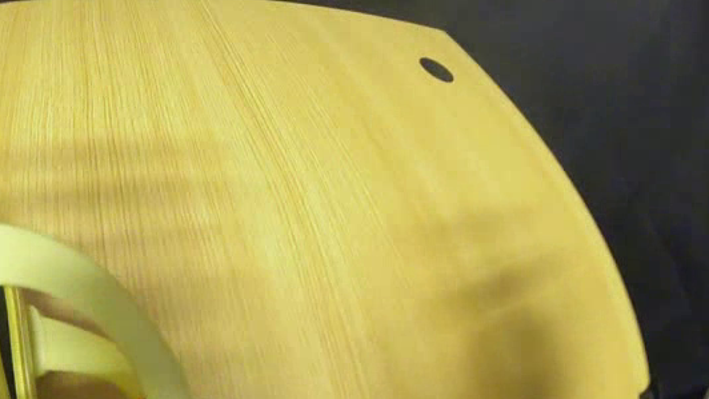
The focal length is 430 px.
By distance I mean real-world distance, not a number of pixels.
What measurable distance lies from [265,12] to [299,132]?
0.256 m

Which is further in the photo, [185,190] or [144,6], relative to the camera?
[144,6]

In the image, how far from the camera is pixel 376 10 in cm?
59.3

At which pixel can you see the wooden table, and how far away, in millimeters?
(288, 210), 341 millimeters

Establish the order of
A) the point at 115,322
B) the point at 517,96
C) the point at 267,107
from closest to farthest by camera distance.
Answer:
the point at 115,322 → the point at 267,107 → the point at 517,96

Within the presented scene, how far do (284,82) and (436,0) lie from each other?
0.305 metres

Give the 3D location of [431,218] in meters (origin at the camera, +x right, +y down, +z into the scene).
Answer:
(0.076, 0.019, 0.415)

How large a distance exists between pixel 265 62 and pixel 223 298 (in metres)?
0.313

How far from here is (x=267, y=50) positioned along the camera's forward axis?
47.3 cm

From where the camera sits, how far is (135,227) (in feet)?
0.889

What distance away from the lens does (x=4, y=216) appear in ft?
0.739

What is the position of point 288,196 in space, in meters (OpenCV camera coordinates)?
(-0.054, -0.002, 0.350)

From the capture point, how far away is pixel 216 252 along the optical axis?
290mm

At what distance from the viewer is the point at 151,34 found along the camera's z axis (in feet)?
1.355

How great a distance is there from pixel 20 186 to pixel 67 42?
22.4 cm

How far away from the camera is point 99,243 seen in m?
0.251

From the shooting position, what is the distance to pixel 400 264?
0.362 metres

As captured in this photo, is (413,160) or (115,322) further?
(413,160)
